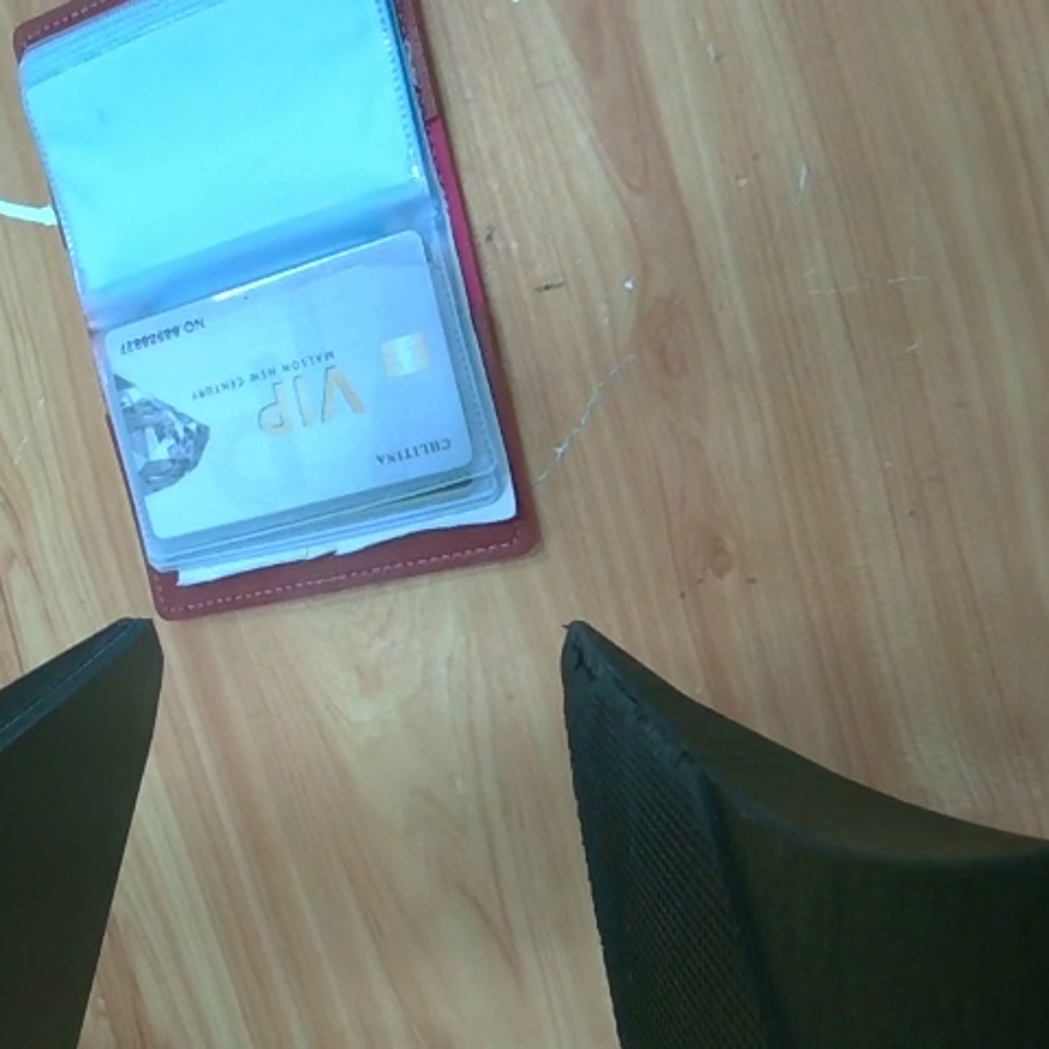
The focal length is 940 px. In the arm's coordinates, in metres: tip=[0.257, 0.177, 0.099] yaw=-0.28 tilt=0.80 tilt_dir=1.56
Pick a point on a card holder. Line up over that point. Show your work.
Card holder: pixel (140, 272)
Where the gripper would land: (451, 568)
Gap right in the image ≈ -0.076 m
Gap up in the image ≈ 0.072 m
Image right, in the arm's axes = (cos(yaw), sin(yaw)) = (cos(-0.28), sin(-0.28)) = (0.961, -0.276)
Image up, in the arm's axes = (-sin(yaw), cos(yaw)) = (0.276, 0.961)
Move = gap right · image right + gap up · image up = -0.076 · (0.961, -0.276) + 0.072 · (0.276, 0.961) = (-0.053, 0.090) m
New position = tip + move = (0.257, 0.177) + (-0.053, 0.090) = (0.204, 0.267) m
Length of the move = √((-0.053)² + 0.090²) = 0.104 m
Lined up before moving (within 0.02 m)? 0.104 ≥ 0.02, so no
